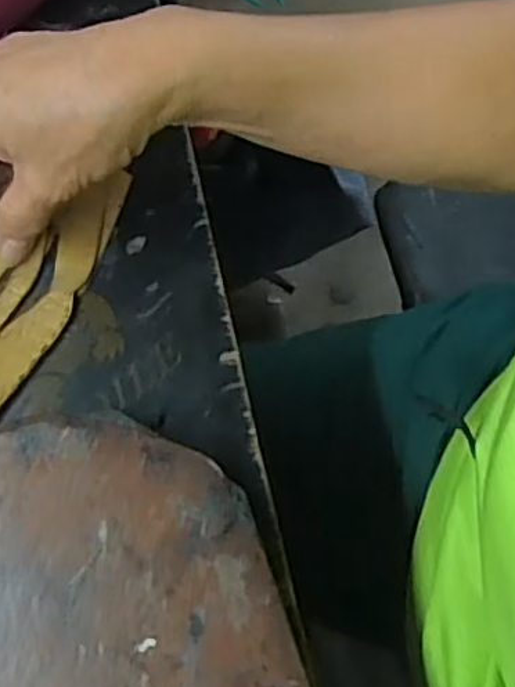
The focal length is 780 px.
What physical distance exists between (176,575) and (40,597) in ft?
0.153

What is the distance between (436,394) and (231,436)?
0.514 ft

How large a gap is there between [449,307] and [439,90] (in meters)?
0.202

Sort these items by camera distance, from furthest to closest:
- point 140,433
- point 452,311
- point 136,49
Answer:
point 452,311 → point 140,433 → point 136,49

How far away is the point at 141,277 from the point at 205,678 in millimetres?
156

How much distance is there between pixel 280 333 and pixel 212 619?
840 mm

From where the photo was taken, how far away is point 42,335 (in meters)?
0.336

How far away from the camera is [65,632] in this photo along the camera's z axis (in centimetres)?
28.4

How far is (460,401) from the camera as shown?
1.406 feet

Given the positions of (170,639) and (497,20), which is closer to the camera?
(170,639)

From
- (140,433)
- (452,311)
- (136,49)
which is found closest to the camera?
(136,49)

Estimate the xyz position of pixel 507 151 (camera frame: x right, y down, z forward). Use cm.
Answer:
(10.9, -8.4, 33.3)

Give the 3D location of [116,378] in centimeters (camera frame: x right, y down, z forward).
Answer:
(-5.9, 1.2, 33.5)

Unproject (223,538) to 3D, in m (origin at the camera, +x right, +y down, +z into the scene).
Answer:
(-0.013, 0.065, 0.294)

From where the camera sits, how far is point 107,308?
345 millimetres

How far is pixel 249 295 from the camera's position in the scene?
113.7 cm

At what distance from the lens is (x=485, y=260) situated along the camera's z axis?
1.948 ft

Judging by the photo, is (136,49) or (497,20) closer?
(136,49)

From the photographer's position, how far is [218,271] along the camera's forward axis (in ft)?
1.147

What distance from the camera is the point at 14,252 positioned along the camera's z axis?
0.341 m

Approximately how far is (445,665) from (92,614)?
0.471 ft

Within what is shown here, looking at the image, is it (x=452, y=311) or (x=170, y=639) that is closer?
(x=170, y=639)

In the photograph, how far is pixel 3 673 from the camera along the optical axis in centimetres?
27.9
